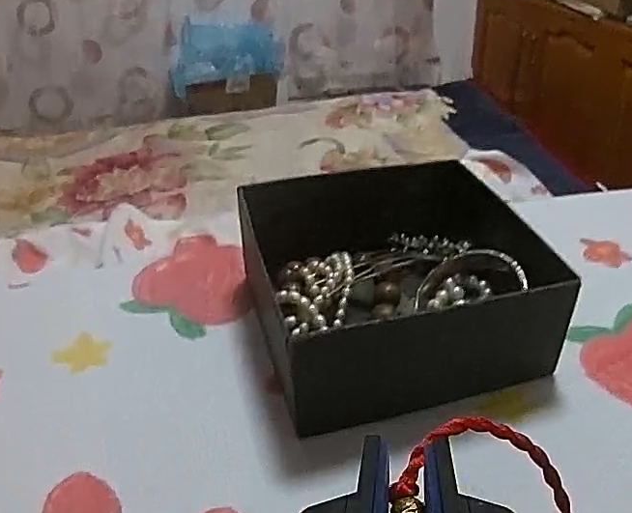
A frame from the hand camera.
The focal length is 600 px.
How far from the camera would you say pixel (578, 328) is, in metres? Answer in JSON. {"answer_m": 0.293}
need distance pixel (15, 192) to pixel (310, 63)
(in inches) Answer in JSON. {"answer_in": 50.9}
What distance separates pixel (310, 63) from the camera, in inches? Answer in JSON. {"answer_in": 83.0}
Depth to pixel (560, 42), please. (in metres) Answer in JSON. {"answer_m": 1.757}
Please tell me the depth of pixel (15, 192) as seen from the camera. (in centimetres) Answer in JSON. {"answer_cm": 110.5}
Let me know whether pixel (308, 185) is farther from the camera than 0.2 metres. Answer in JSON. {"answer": true}
